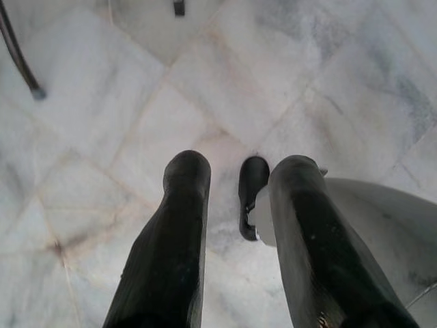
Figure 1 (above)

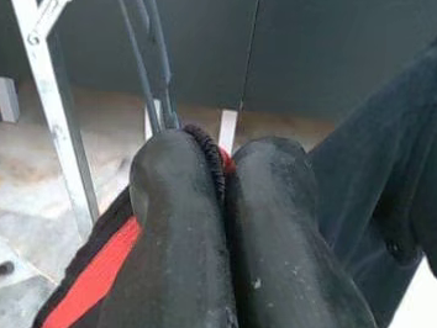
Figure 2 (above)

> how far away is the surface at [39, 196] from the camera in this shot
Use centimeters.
~99.7 cm
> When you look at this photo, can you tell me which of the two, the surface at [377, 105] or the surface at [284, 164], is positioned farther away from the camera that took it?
the surface at [377, 105]
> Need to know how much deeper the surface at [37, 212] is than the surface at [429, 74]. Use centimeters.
~73.6 cm
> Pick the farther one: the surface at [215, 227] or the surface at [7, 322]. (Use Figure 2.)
the surface at [7, 322]
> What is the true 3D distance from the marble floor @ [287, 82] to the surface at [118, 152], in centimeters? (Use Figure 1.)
~39.3 cm
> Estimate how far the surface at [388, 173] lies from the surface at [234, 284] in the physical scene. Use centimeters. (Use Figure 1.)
~41.9 cm
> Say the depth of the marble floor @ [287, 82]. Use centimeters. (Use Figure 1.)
~58.9 cm
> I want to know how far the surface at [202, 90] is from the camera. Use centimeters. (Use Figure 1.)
~58.4 cm
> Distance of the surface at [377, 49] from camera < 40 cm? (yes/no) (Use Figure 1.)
no
